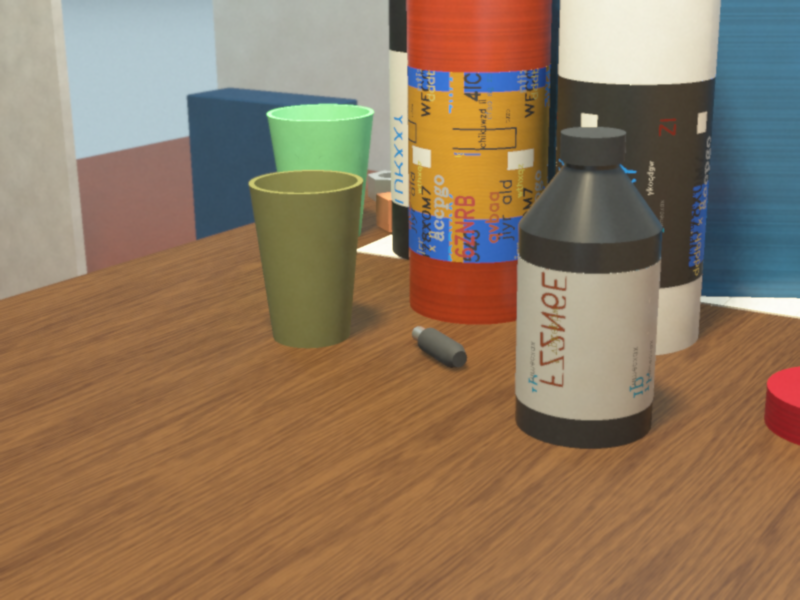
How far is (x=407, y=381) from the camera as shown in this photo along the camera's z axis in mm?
656

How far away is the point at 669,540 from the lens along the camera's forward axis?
0.486m

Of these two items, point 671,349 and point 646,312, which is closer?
point 646,312

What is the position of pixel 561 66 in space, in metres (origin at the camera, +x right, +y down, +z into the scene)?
(0.091, -0.132, 0.677)

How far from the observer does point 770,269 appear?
2.558 feet

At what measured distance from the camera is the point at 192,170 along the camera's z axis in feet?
10.696

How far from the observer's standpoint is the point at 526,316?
0.571 meters

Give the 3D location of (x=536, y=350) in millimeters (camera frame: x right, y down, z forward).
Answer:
(65, 24, 568)

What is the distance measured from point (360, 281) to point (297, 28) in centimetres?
519.3

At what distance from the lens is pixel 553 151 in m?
0.776

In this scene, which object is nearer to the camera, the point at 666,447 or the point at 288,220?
the point at 666,447

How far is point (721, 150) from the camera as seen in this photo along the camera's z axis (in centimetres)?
76.0

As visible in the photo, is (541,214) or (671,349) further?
(671,349)

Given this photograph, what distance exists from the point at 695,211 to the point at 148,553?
1.194 ft

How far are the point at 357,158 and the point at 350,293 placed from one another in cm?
23.2

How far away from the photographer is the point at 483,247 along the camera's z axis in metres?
0.731

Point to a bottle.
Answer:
[587,301]

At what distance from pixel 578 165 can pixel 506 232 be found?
0.180 metres
